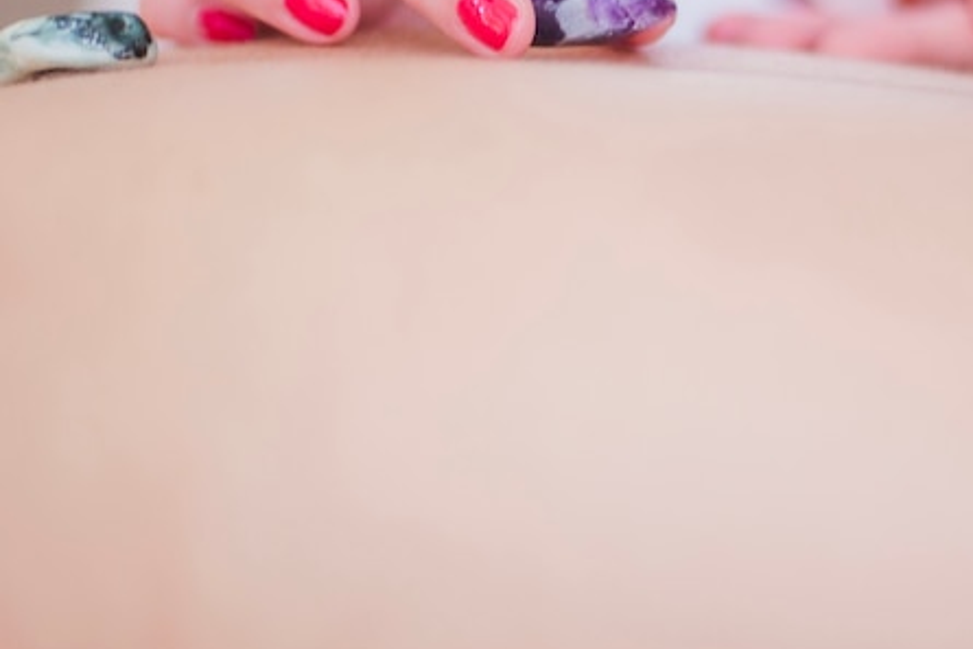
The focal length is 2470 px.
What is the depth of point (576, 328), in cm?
42.4
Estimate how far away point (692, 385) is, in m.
0.418
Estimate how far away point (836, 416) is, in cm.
41.6
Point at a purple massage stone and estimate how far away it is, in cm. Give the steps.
Position in the image: (598, 7)
Edge pixels: (538, 14), (672, 1)
Size in the image = sqrt((672 - 538)^2 + (14 - 1)^2) = 135 px
Actual size ≈ 2.9 cm
Distance from the camera = focal length * actual size / size in the image = 2470 * 2.9 / 135 = 53.1 cm
